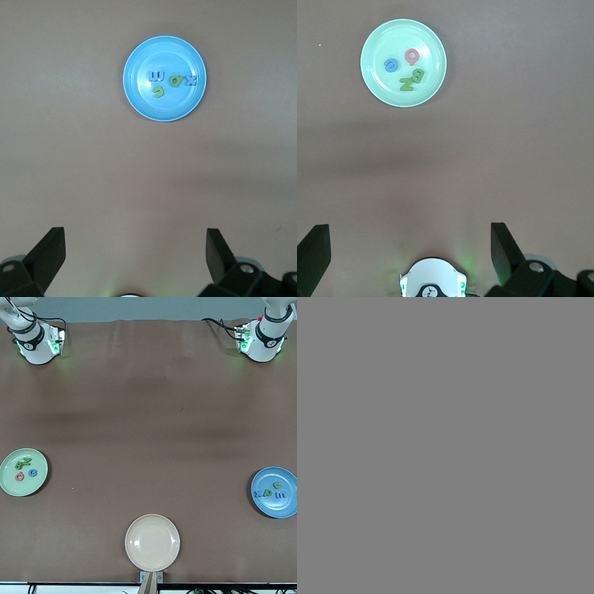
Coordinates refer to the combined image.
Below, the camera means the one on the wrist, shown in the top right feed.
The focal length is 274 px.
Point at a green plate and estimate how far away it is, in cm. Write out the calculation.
Location: (403, 63)
Opposite edges: (360, 63), (447, 63)
Size in pixels = 447 − 360 = 87 px
Real size ≈ 20.1 cm
Distance from the camera = focal length × real size ÷ size in pixels = 274 × 20.1 ÷ 87 = 63.3 cm
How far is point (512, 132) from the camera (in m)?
0.68
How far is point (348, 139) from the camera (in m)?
0.70
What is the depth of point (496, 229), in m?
0.14
